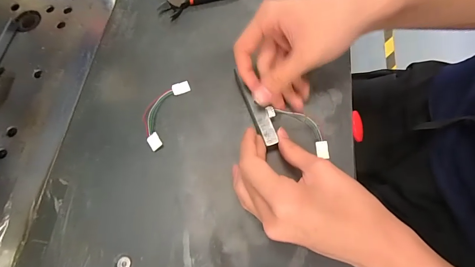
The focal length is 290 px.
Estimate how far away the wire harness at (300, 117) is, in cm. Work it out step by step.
Edge pixels: (267, 107), (329, 158)
True size ~ 8.1 cm
Size in pixels = sqrt((329 - 267)**2 + (158 - 107)**2) = 80 px
Depth = focal length * true size / size in pixels = 290 * 8.1 / 80 = 29.4 cm
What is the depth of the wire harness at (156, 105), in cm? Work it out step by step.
Edge pixels: (186, 80), (151, 150)
True size ~ 8.2 cm
Size in pixels = sqrt((186 - 151)**2 + (150 - 80)**2) = 78 px
Depth = focal length * true size / size in pixels = 290 * 8.2 / 78 = 30.5 cm
